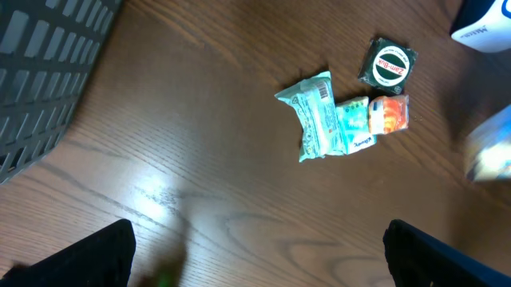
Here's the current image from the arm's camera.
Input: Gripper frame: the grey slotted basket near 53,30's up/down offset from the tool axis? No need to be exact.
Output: up 0.06m
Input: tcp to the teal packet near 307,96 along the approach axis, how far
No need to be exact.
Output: 0.27m
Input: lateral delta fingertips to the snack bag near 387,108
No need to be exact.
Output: right 0.18m
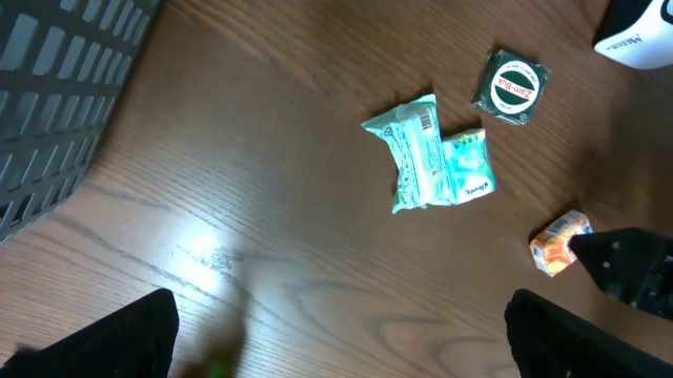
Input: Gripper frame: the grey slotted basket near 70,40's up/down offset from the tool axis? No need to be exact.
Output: up 0.06m
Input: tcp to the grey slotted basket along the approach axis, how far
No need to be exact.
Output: 0.15m
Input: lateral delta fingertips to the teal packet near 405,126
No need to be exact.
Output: right 0.07m
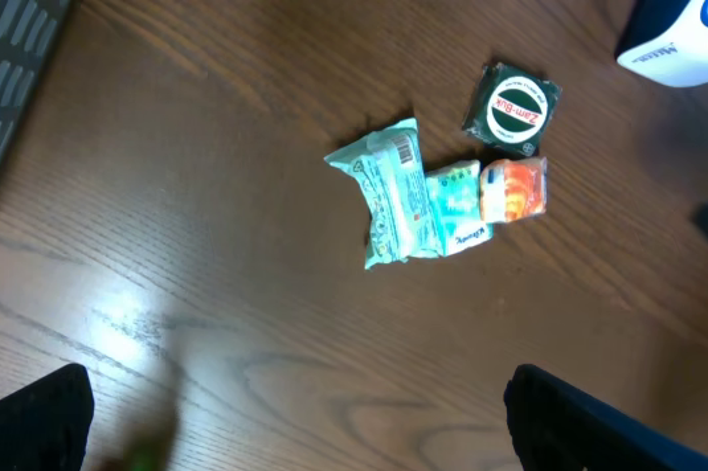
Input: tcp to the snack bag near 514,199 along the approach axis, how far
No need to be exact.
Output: 0.27m
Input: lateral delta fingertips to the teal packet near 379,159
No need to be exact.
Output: right 0.07m
